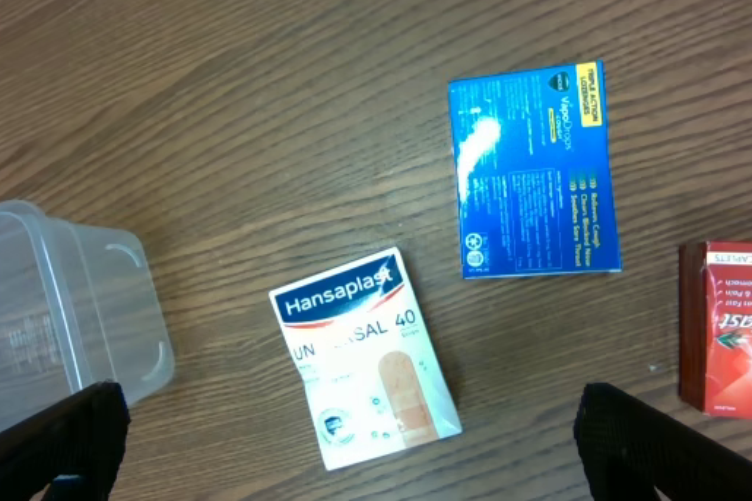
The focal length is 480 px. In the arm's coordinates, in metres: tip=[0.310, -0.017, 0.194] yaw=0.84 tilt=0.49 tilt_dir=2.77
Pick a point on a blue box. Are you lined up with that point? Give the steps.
Blue box: at (539, 230)
Going straight down, the gripper lands at: (402, 308)
Gap right in the picture ≈ 0.072 m
Gap up in the picture ≈ 0.043 m
Picture right, in the arm's axes = (cos(yaw), sin(yaw)) = (cos(0.84), sin(0.84)) = (0.667, 0.745)
Picture up, in the arm's axes = (-sin(yaw), cos(yaw)) = (-0.745, 0.667)
Move = gap right × picture right + gap up × picture up = 0.072 × (0.667, 0.745) + 0.043 × (-0.745, 0.667) = (0.016, 0.082) m
Goal = tip + move = (0.310, -0.017) + (0.016, 0.082) = (0.326, 0.065) m
Length of the move = √(0.016² + 0.082²) = 0.084 m
Lined up (within 0.02 m)? 0.084 ≥ 0.02, so no
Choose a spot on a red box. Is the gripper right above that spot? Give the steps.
Red box: at (746, 281)
Going straight down, the gripper lands at: (402, 308)
Gap right in the picture ≈ 0.168 m
Gap up in the picture ≈ 0.018 m
Picture right, in the arm's axes = (cos(yaw), sin(yaw)) = (cos(0.84), sin(0.84)) = (0.667, 0.745)
Picture up, in the arm's axes = (-sin(yaw), cos(yaw)) = (-0.745, 0.667)
Move = gap right × picture right + gap up × picture up = 0.168 × (0.667, 0.745) + 0.018 × (-0.745, 0.667) = (0.099, 0.137) m
Goal = tip + move = (0.310, -0.017) + (0.099, 0.137) = (0.409, 0.120) m
Length of the move = √(0.099² + 0.137²) = 0.169 m
Lined up (within 0.02 m)? 0.169 ≥ 0.02, so no
